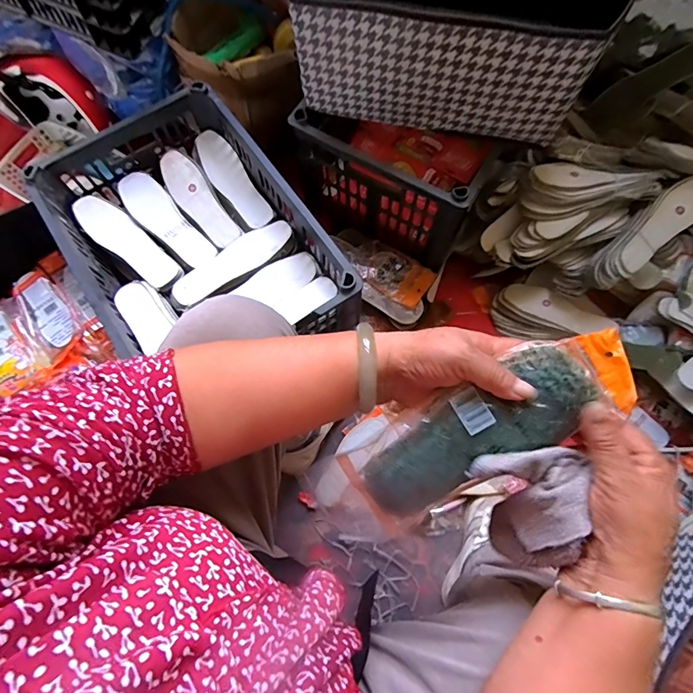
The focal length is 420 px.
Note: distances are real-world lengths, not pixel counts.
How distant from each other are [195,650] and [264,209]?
2.250 feet

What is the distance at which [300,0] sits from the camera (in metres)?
0.545

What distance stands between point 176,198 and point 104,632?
0.736 metres

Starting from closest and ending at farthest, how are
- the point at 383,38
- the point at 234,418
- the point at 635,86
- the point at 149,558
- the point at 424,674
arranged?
the point at 149,558 → the point at 234,418 → the point at 424,674 → the point at 383,38 → the point at 635,86

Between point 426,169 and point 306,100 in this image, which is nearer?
point 306,100

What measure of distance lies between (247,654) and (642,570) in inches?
9.59

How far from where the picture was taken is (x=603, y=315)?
0.878 metres

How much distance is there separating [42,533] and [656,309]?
971 millimetres

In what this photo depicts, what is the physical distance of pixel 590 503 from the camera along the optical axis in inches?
11.13

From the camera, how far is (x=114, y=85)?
0.839m

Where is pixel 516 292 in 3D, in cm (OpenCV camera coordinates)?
(35.4, -11.1, 86.9)

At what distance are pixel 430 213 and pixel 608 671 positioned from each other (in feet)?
2.155

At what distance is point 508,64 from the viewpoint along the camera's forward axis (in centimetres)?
55.9

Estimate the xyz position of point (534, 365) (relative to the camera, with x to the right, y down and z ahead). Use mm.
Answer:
(140, 14, 308)

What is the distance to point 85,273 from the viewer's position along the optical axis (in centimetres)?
64.7

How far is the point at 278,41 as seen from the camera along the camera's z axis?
2.744 feet

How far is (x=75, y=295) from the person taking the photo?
2.891 feet

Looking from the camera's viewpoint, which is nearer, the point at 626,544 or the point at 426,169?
the point at 626,544

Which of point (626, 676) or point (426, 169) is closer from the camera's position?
point (626, 676)

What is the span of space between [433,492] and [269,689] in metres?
0.168

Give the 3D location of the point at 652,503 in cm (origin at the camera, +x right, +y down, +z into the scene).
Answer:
(19.6, 10.1, 26.4)

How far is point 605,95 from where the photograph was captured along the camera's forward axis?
34.43 inches

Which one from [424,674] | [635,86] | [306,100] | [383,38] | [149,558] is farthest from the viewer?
[635,86]
